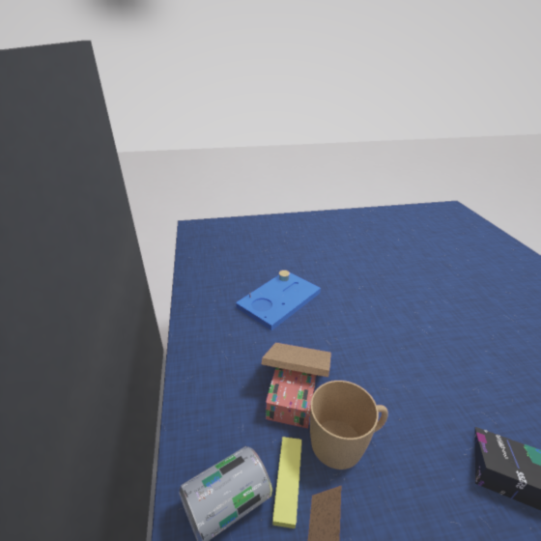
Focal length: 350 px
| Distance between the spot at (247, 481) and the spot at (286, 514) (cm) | 7.8 |
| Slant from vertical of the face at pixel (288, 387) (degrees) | 90 |
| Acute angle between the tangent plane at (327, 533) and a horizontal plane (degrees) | 52 |
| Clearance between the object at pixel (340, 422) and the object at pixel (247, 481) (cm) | 9.0 |
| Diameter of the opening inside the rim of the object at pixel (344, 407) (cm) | 9.6 |
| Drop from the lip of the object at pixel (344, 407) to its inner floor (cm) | 9.5 |
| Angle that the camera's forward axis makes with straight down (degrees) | 56 |
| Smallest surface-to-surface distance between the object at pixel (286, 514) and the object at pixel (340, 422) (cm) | 1.5 |
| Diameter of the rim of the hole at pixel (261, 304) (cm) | 5.1 |
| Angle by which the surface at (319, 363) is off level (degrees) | 33 |
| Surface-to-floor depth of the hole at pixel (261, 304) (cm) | 0.5 |
